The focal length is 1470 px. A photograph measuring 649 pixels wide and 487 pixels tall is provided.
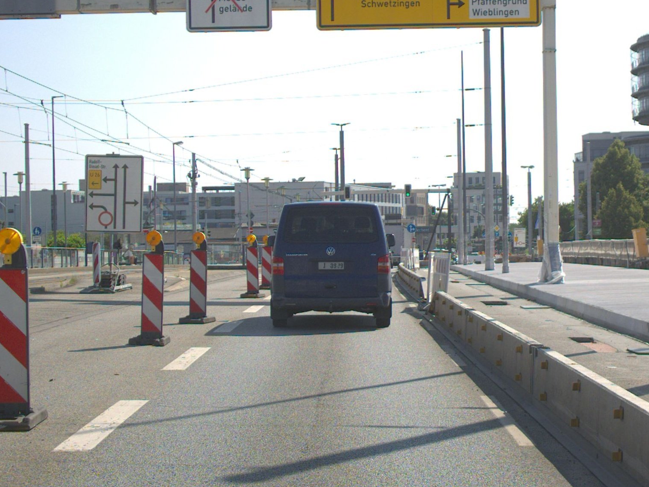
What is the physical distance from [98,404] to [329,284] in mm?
9305

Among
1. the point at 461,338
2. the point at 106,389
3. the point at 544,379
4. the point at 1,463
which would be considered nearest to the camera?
the point at 1,463

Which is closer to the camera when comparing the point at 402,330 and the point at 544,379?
the point at 544,379

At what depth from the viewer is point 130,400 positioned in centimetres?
1295

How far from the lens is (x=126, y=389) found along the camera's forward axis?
1389 cm

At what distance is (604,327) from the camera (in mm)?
24327

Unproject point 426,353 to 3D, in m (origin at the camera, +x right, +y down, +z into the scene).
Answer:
(1.23, 1.33, 17.82)

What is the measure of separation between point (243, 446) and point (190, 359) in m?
6.92

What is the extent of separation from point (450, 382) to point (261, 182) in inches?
2135

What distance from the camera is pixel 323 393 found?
13.6 metres

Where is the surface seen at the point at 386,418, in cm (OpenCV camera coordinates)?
(50, 139, 1176)

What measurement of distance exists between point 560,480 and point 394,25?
30.0 meters

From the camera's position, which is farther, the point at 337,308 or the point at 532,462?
the point at 337,308

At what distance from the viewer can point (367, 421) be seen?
11.5 meters

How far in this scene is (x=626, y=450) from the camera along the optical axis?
27.6 feet

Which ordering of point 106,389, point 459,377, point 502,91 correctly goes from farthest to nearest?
point 502,91 > point 459,377 > point 106,389

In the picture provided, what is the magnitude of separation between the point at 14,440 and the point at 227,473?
2.34m

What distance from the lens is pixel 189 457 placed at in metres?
9.74

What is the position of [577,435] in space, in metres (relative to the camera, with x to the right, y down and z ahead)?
(1.79, 1.35, 10.36)

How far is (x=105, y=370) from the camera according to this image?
51.9ft

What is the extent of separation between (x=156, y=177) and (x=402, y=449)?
2845cm

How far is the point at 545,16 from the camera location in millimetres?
37771

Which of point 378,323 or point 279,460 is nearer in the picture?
point 279,460
